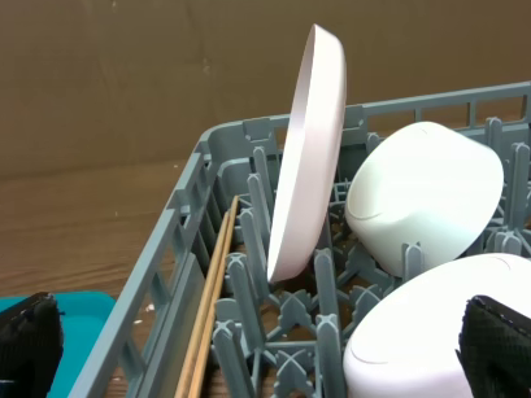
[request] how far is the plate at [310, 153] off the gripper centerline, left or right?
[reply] 2.6 centimetres right
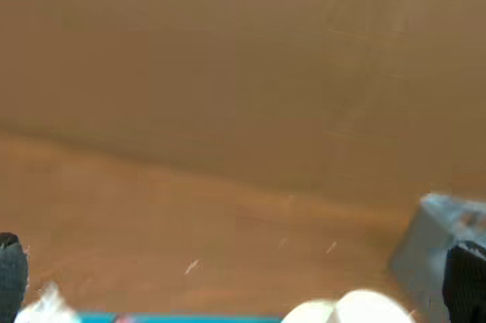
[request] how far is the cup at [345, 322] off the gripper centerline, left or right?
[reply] 7.7 centimetres right
